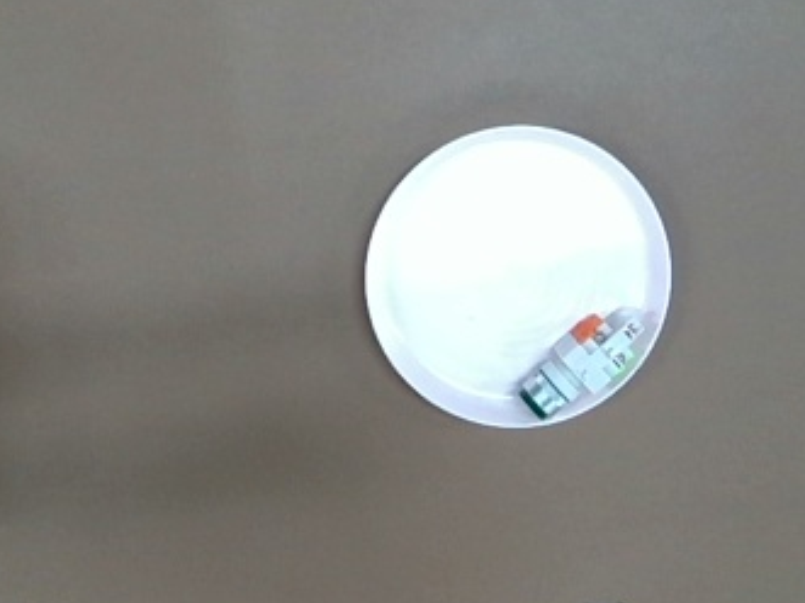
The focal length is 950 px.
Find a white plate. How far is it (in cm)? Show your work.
Position in the image: (516, 232)
Endpoints: (366, 277), (670, 277)
Apparent span = 670 - 366 = 304 px
Physical span ~ 18.4 cm
Depth = focal length * physical span / apparent span = 950 * 18.4 / 304 = 57.5 cm
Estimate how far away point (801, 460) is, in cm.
59.5
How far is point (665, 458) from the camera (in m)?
0.60
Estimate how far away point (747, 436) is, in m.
0.59
